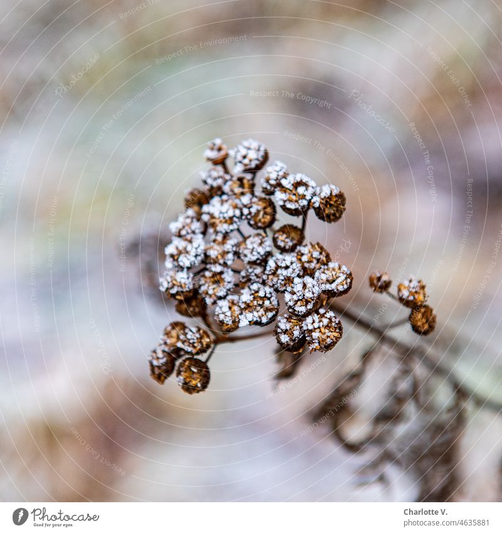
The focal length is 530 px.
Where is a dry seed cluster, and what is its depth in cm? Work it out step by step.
Location: (247, 262)
Opposite edges: (200, 390), (283, 162)
Size in pixels = √((283 - 200)² + (390 - 162)²) = 243 px
Real size ≈ 4.9 cm
Distance from the camera = focal length × real size / size in pixels = 530 × 4.9 / 243 = 10.7 cm
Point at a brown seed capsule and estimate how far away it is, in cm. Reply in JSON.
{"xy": [322, 330], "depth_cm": 10.4}
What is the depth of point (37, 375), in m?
0.13
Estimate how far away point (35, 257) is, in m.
0.13
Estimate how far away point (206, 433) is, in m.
0.13
